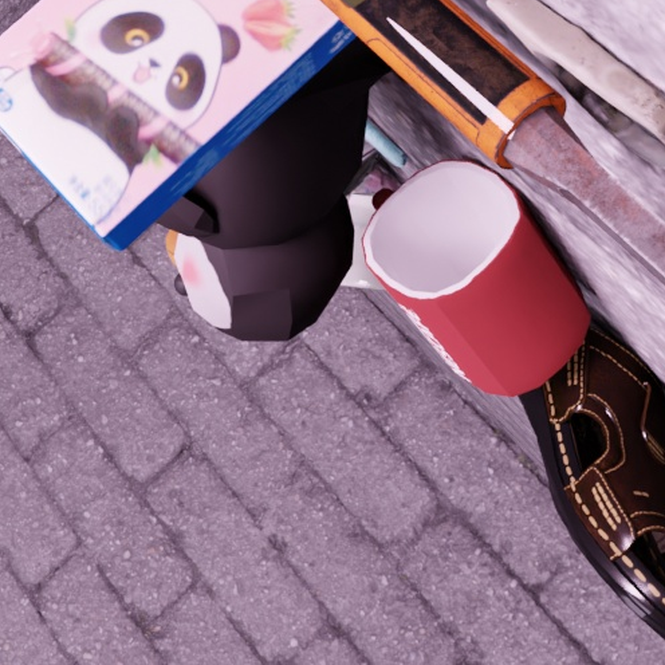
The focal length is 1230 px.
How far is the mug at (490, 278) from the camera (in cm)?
65.2
